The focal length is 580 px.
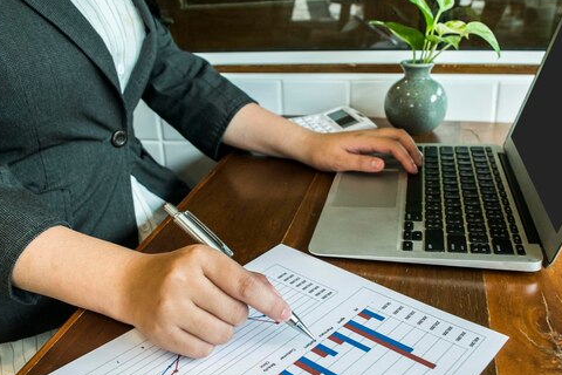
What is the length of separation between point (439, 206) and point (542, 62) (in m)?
0.30

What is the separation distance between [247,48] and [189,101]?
37 cm

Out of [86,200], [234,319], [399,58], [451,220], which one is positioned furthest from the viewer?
[399,58]

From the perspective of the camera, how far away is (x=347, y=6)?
1231mm

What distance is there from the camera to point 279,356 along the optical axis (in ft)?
1.59

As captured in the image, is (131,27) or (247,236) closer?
(247,236)

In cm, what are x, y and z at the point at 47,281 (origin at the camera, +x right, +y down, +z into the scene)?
(-22, 9, 54)

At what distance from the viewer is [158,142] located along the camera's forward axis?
4.40ft

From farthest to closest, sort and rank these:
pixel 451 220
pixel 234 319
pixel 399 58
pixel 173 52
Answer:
pixel 399 58 > pixel 173 52 > pixel 451 220 > pixel 234 319

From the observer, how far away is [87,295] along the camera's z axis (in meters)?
0.54

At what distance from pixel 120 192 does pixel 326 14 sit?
0.64 metres

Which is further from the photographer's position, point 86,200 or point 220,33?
point 220,33

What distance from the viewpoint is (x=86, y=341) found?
1.70 ft

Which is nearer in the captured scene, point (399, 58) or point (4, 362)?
point (4, 362)

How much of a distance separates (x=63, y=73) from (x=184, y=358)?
39 cm

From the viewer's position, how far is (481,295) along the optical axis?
0.56 m

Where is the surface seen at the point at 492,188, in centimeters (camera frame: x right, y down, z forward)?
(27, 0, 73)

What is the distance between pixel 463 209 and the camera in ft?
2.24

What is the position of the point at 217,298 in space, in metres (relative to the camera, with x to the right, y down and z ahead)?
(-0.05, 0.09, 0.49)

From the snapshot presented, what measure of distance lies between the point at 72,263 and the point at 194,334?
15 cm

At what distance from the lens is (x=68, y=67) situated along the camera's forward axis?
70 centimetres

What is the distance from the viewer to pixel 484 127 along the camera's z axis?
107 cm

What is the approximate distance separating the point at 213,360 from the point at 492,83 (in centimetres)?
86
